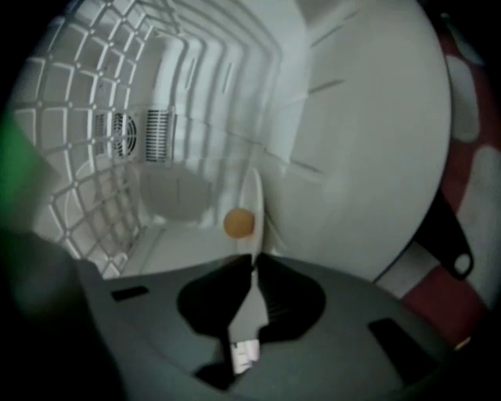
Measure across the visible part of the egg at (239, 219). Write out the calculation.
Real size ≈ 3.8 cm
Endpoints: (239, 207), (239, 238)
Size in the image = 238 − 207 = 31 px
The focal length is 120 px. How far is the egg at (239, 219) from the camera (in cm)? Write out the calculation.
Depth = focal length × real size ÷ size in the image = 120 × 3.8 ÷ 31 = 14.7 cm
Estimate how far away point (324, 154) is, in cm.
6.6
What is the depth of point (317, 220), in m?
0.07
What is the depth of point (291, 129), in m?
0.10
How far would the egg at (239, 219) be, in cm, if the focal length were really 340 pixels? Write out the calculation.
Depth = focal length × real size ÷ size in the image = 340 × 3.8 ÷ 31 = 41.7 cm
